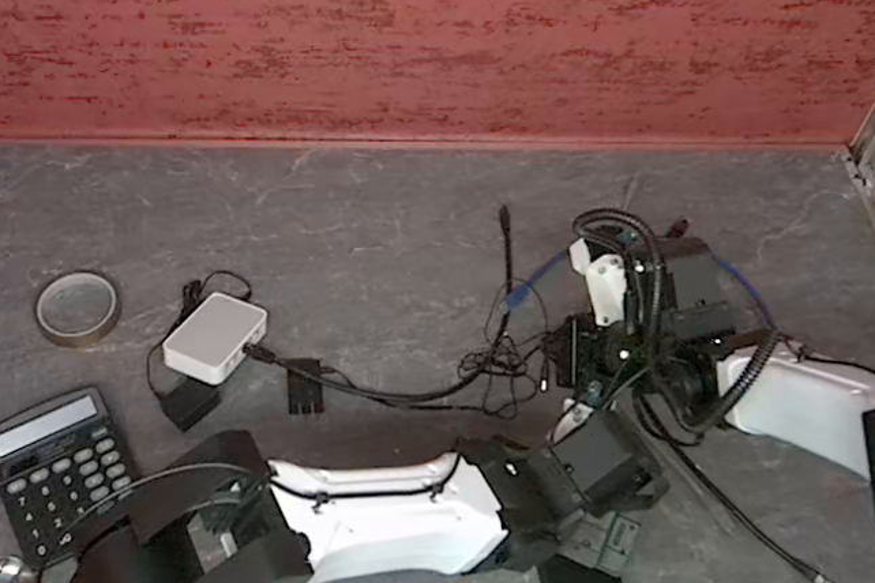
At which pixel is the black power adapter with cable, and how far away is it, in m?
(184, 402), 0.986 m
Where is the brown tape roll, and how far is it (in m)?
(72, 308), 1.081 m
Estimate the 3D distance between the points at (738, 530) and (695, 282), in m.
0.289
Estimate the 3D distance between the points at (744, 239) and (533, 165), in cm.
26.3
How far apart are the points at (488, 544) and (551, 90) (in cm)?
70.8
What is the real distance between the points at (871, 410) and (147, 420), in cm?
67.6
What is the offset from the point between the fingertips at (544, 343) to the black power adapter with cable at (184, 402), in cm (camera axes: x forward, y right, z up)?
-0.4, -36.0, -5.8
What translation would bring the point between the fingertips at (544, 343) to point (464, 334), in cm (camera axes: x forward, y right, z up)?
8.6, -7.1, 0.1
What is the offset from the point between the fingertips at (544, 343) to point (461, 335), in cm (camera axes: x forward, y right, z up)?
8.9, -7.4, 0.0
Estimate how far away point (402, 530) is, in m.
0.572
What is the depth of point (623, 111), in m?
1.241
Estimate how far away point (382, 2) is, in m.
1.102
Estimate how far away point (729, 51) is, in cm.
116.7
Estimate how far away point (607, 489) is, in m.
0.705
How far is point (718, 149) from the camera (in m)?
1.275
